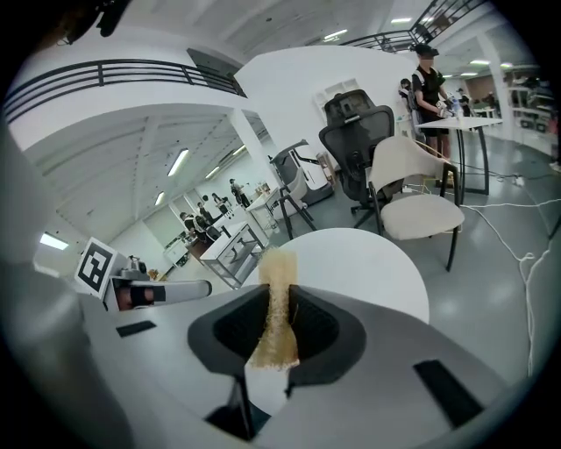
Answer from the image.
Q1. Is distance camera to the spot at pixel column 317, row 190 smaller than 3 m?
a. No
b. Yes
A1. b

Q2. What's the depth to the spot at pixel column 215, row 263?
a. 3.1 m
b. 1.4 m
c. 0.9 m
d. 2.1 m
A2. b

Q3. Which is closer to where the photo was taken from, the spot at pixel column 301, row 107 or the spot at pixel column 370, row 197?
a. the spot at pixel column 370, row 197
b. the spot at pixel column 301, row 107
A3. a

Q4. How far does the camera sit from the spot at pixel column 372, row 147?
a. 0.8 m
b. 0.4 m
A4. a

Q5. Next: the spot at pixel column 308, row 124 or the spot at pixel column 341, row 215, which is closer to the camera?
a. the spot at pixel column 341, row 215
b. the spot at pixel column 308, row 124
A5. a

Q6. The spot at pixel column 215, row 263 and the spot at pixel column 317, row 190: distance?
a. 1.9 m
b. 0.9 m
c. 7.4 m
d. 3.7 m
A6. a

